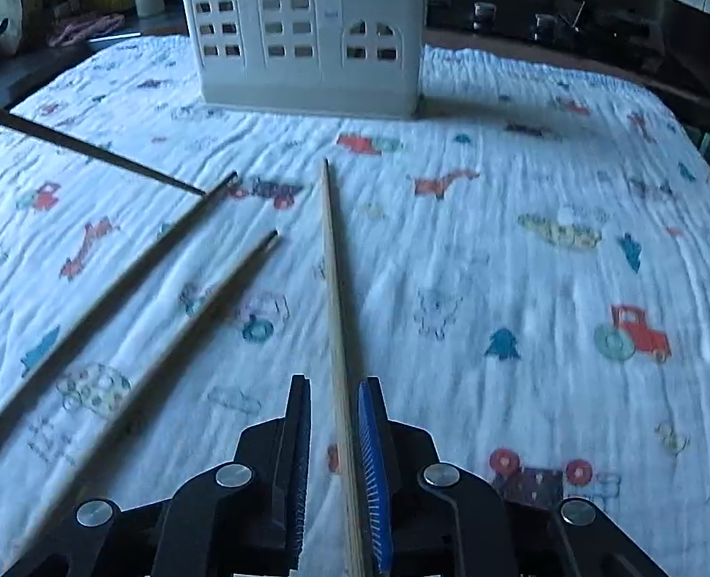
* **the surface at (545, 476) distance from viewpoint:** 14.4 centimeters
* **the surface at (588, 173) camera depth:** 28.8 centimeters
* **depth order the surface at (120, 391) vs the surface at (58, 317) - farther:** the surface at (58, 317)
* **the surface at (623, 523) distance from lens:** 12.7 centimeters
